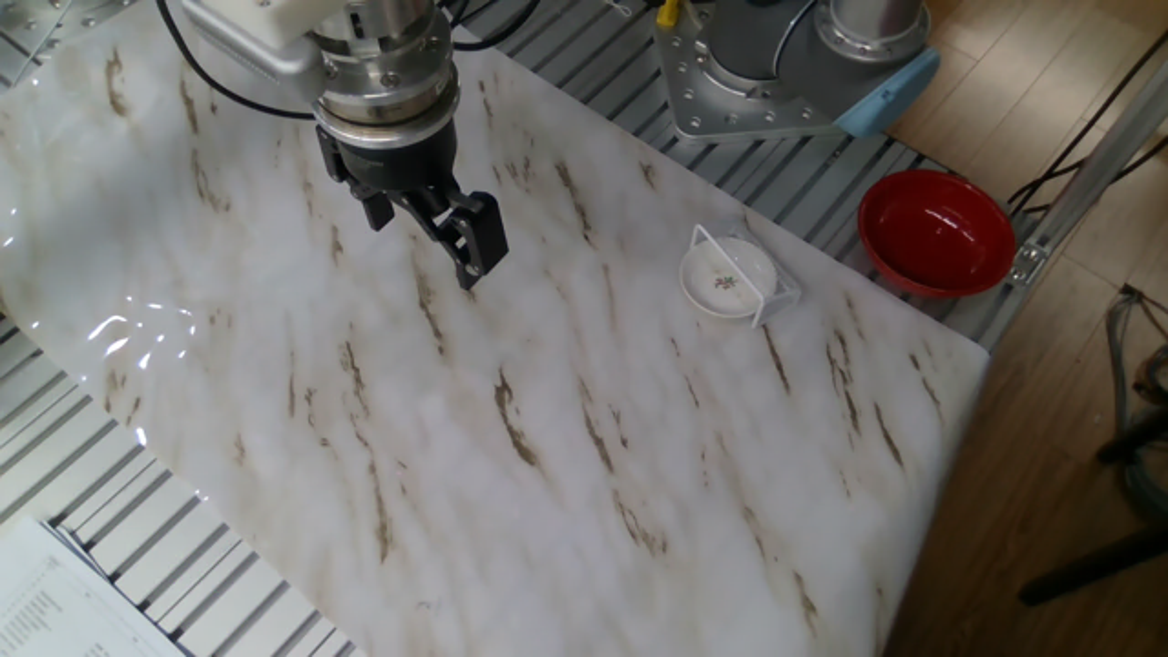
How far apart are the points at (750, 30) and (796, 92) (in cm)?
8.5
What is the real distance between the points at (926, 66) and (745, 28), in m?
0.199
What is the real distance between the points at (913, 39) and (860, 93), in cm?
7.0
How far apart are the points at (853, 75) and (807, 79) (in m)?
0.062
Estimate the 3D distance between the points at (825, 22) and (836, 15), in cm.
2.4
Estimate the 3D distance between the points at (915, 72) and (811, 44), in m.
0.109
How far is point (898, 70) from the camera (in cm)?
84.3
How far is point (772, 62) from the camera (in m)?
0.932
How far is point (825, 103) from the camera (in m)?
0.903
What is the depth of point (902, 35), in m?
0.811
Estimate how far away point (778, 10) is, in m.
0.904
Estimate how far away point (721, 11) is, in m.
0.954
